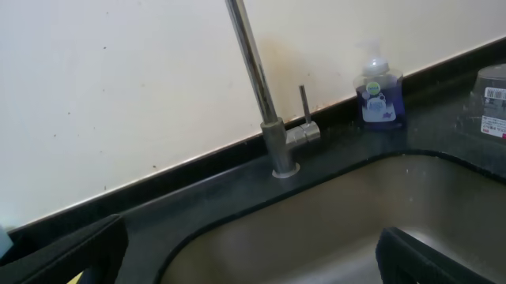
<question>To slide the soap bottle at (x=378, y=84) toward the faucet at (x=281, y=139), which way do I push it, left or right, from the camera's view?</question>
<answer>Left</answer>
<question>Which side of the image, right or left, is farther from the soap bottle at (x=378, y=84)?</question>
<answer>Left</answer>
